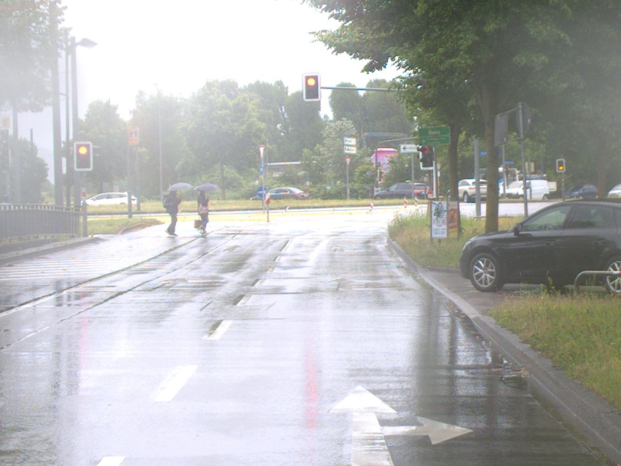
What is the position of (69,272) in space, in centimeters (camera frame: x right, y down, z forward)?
(-510, 82, 3968)

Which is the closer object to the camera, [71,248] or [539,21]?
[539,21]

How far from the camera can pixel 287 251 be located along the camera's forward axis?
7825cm

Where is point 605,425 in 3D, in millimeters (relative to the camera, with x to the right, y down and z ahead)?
(1967, 1273, 12429)

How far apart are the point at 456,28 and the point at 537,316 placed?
58.0 feet

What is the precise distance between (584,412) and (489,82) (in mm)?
24980

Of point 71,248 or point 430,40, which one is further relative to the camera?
point 71,248

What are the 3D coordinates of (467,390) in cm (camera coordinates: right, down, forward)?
(368, 367, 4398)

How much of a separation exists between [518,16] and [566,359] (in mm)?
20260

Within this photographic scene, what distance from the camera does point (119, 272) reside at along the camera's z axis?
39306 millimetres

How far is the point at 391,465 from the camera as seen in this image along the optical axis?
36.5ft

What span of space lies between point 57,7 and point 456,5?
546 inches

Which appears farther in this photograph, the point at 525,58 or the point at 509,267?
the point at 525,58

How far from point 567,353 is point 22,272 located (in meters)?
23.7

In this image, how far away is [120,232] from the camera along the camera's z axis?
213 feet

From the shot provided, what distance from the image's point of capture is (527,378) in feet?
54.9

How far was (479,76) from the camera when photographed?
36942mm

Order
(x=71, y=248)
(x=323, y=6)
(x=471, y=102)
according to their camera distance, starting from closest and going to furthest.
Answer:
(x=323, y=6)
(x=471, y=102)
(x=71, y=248)

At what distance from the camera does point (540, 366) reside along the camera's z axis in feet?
55.7

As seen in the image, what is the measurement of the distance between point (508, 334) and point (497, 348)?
1.77ft

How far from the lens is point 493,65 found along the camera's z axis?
36676mm

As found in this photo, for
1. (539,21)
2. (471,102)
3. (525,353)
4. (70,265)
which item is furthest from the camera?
(471,102)

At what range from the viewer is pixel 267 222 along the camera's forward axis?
259 feet
